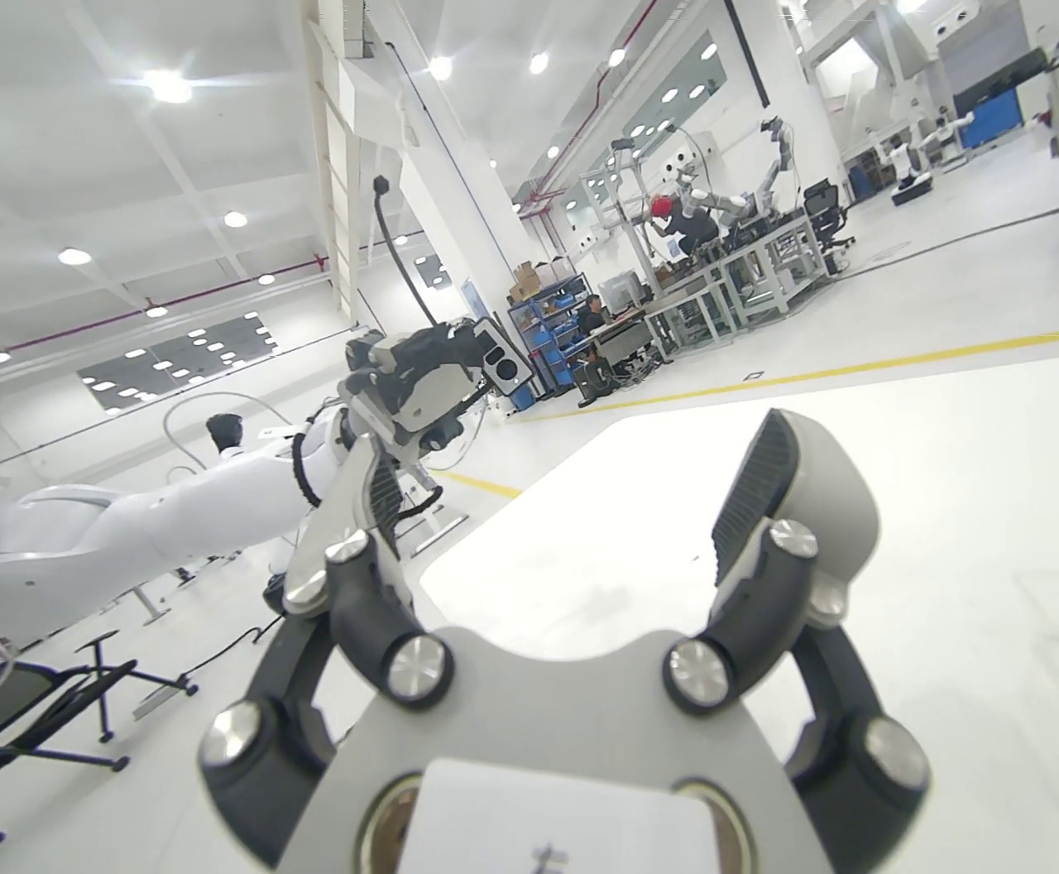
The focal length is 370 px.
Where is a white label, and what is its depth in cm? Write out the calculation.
Location: (480, 818)
Edges: (414, 816), (710, 816)
Apparent span = 710 - 414 = 296 px
Actual span ≈ 3.6 cm
Depth = focal length * actual span / apparent span = 370 * 3.6 / 296 = 4.5 cm
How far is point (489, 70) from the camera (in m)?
5.43
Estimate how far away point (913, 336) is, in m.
2.09
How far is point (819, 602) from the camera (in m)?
0.07
